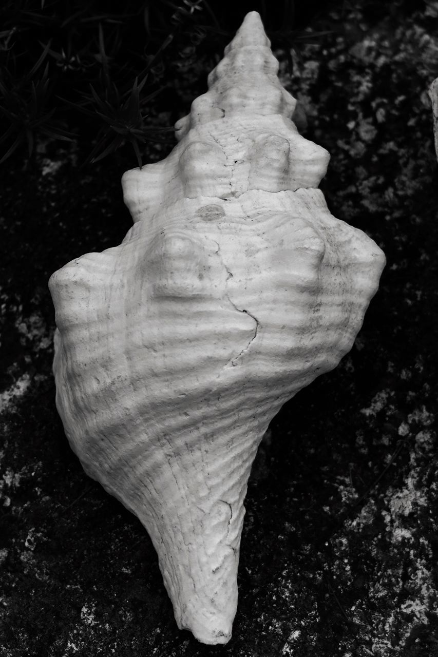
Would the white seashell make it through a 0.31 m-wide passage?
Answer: yes
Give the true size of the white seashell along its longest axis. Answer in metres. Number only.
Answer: 0.270
